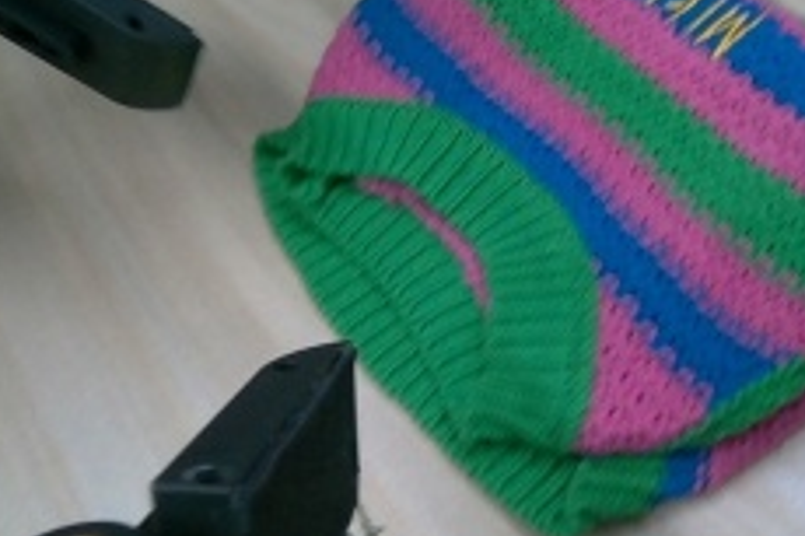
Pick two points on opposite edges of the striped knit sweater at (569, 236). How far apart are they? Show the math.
True size ≈ 12.6 cm
Opposite edges: (406, 400), (792, 14)
Size in the image = sqrt((792 - 406)^2 + (400 - 14)^2) = 546 px
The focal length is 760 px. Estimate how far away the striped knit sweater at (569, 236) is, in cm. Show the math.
Distance = focal length * true size / size in the image = 760 * 12.6 / 546 = 17.5 cm
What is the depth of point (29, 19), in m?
0.144
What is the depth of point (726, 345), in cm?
14.9
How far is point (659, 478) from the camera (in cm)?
15.0
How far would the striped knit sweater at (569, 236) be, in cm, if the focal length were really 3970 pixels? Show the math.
Distance = focal length * true size / size in the image = 3970 * 12.6 / 546 = 91.6 cm
